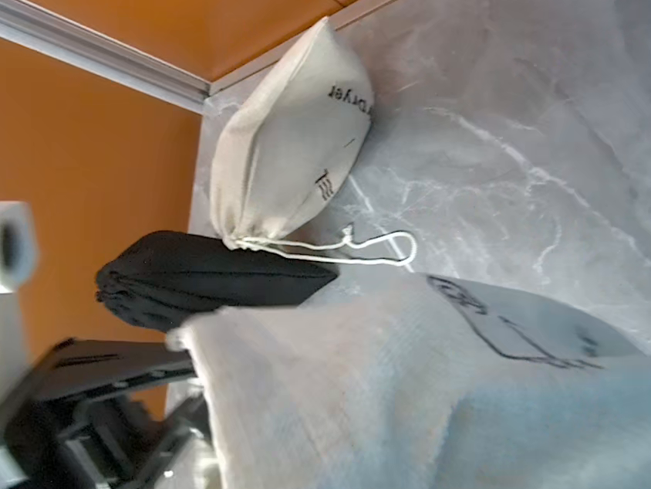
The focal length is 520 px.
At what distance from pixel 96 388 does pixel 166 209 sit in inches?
26.27

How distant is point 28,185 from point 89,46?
0.214m

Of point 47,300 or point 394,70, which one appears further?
point 47,300

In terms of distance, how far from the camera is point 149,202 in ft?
2.702

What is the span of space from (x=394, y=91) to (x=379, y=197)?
0.335 feet

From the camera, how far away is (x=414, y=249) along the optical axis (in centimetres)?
47.9

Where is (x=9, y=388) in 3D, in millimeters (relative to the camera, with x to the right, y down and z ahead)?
(-137, 58, 214)

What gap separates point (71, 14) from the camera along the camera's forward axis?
707 mm

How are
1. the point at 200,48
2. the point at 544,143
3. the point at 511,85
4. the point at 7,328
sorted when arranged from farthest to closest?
1. the point at 200,48
2. the point at 511,85
3. the point at 544,143
4. the point at 7,328

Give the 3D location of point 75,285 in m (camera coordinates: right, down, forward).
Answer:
(-0.372, 0.056, 0.739)

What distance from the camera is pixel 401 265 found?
1.597ft

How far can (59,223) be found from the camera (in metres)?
0.729

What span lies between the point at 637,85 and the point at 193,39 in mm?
588

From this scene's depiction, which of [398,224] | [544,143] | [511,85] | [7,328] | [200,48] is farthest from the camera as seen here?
[200,48]

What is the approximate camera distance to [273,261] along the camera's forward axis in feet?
1.712

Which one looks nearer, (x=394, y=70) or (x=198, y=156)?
(x=394, y=70)

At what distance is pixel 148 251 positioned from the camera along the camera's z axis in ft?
1.586

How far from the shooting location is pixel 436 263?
461 millimetres

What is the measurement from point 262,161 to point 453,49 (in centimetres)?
20.3

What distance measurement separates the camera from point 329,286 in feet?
1.813

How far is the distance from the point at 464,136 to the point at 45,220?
1.914 feet

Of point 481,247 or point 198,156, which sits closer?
point 481,247

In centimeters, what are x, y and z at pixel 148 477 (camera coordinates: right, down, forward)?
(-7.7, 9.4, 21.8)
